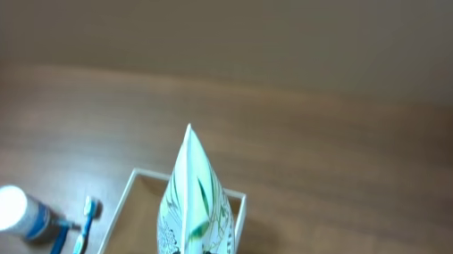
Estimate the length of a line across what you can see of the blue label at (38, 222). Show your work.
Physical size ≈ 6.1 cm
Edges: (32, 238), (45, 207)
Size in the image = √((45 - 32)² + (238 - 207)²) = 34 px
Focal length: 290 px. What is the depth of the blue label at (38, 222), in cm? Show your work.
Distance = focal length · physical size / size in the image = 290 · 6.1 / 34 = 52.0 cm
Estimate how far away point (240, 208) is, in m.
0.414
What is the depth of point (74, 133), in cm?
64.9
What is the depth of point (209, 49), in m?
0.591
